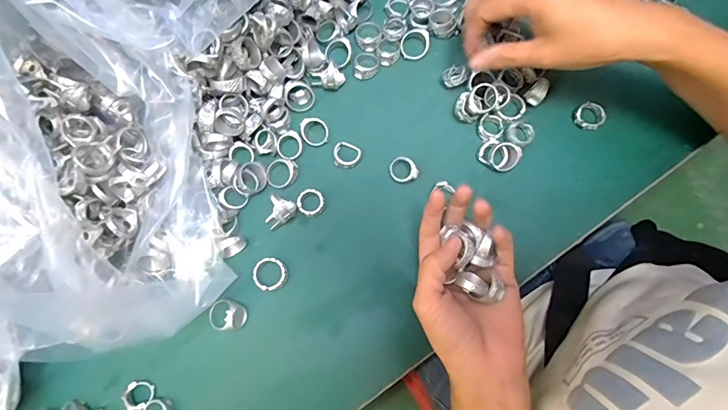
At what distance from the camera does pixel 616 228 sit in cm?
47.9

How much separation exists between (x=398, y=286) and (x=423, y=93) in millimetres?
174

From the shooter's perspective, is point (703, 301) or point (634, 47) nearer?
point (703, 301)

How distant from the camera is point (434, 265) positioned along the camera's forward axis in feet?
0.916

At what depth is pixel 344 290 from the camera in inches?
13.54

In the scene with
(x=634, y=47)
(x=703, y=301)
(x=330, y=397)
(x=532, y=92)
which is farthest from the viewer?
(x=532, y=92)

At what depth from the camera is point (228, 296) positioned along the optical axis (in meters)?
0.342

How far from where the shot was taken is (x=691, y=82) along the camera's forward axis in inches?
11.26

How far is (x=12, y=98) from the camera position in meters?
0.310

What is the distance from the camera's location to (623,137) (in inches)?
14.27

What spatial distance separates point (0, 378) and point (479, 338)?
338 mm

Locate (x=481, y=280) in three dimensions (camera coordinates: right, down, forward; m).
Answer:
(0.085, 0.055, 0.300)

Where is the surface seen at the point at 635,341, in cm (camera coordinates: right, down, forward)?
(16.2, 8.1, 24.4)

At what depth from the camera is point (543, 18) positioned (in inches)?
11.07

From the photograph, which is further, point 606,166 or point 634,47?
point 606,166

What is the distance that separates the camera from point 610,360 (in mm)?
244

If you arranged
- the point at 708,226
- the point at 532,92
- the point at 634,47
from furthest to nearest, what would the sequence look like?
1. the point at 708,226
2. the point at 532,92
3. the point at 634,47

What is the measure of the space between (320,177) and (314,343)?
0.139 meters

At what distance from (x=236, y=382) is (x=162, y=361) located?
64mm

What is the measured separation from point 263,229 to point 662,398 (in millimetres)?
290

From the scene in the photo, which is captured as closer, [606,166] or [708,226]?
[606,166]

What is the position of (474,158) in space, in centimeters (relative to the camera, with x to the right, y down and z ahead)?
(9.6, -4.0, 36.1)

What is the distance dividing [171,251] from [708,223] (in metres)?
1.266
